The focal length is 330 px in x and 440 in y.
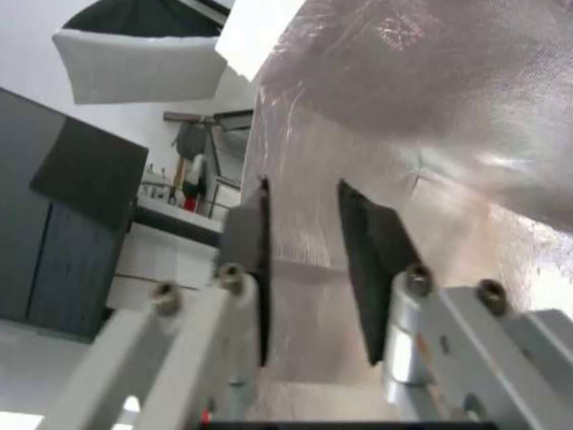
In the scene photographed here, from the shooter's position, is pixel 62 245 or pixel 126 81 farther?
pixel 126 81

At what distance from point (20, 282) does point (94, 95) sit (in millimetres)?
1067

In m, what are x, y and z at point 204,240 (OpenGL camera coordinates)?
(-0.346, -0.081, -1.381)

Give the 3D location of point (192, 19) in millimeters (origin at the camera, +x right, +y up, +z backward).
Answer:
(-439, 684, -1505)

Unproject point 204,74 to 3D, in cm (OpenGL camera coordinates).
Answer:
(-41.8, 53.9, -165.5)

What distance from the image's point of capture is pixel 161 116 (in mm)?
2634

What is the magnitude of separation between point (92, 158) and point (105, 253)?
0.457m

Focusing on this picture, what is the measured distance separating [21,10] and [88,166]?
1.726 m

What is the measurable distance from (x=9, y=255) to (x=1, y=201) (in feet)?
0.560

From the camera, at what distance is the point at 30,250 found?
74.7 centimetres

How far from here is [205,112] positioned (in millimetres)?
2833

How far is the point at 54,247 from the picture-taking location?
0.794m

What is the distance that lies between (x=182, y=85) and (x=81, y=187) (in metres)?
0.802

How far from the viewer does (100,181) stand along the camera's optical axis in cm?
109.5

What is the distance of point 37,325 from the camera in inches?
25.59

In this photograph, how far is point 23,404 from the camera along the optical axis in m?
0.672

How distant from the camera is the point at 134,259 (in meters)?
1.147

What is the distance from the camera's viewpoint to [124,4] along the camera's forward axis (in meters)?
1.377

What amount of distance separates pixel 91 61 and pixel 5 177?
1.936 ft
